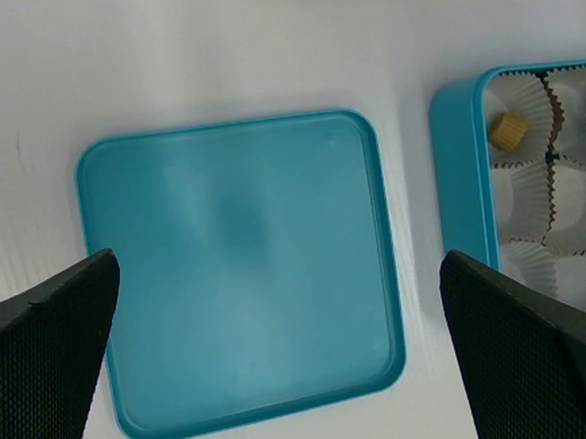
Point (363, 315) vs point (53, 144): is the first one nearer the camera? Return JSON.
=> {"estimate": false}
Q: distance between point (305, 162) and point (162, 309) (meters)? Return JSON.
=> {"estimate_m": 0.127}
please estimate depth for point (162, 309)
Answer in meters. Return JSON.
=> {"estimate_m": 0.324}
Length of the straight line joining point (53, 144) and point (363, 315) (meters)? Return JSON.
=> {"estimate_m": 0.220}
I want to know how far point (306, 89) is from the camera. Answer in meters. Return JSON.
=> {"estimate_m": 0.337}
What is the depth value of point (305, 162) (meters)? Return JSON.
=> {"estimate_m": 0.339}
